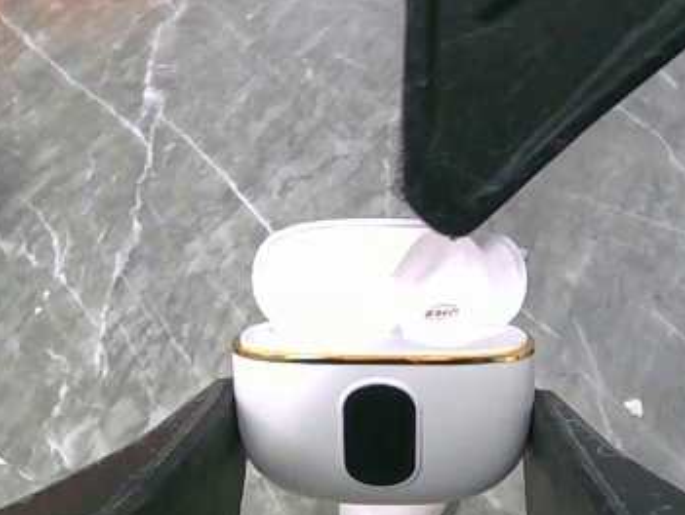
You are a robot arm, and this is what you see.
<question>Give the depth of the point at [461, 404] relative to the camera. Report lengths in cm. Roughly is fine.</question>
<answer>12 centimeters.</answer>
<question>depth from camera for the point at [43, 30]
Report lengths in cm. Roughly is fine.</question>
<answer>59 centimeters.</answer>
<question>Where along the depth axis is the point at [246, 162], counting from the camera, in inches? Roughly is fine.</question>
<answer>19 inches.</answer>
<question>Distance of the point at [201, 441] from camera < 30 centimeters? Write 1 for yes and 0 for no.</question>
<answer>1</answer>
